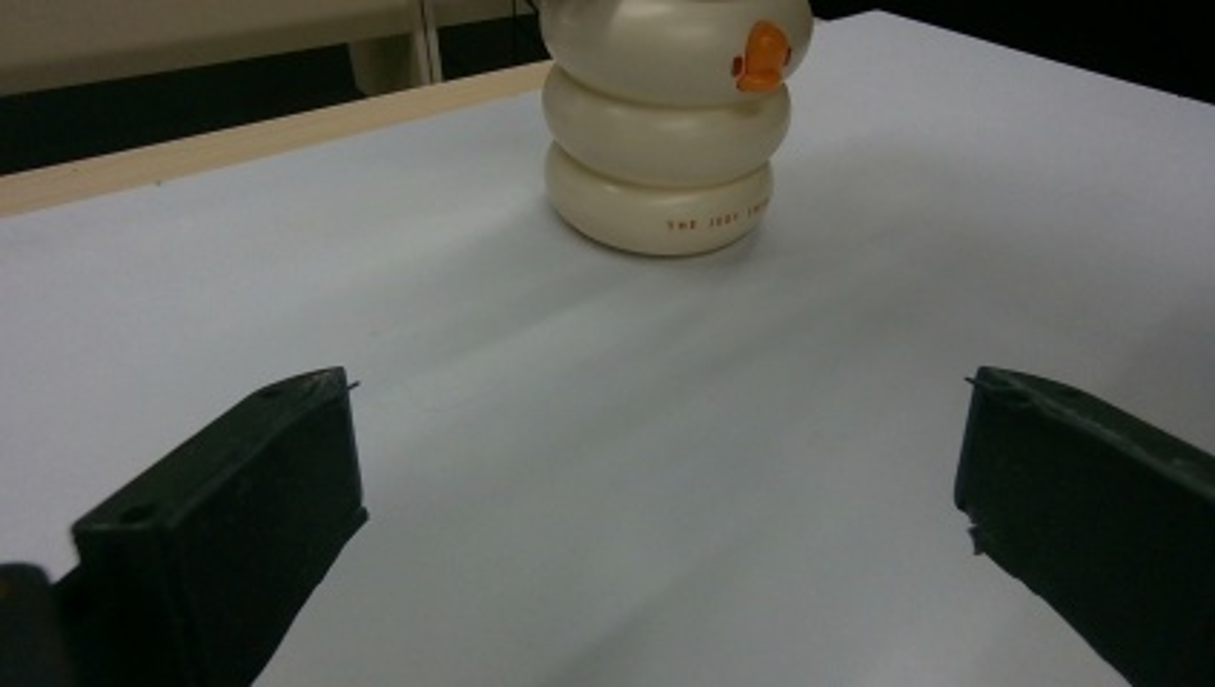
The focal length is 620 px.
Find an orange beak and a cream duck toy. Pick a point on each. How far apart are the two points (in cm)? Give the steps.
Orange beak: pixel (760, 64), depth ≈ 21.0 cm
Cream duck toy: pixel (663, 87), depth ≈ 21.8 cm
Offset in the image plane ≈ 3.3 cm
Depth offset = 21.8 − 21.0 = 0.8 cm
Total distance = √(offset in the image plane² + depth offset²) = √(3.3² + 0.8²) = 3.4 cm
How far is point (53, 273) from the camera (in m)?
0.251
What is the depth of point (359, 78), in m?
1.910
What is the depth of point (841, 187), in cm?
32.6
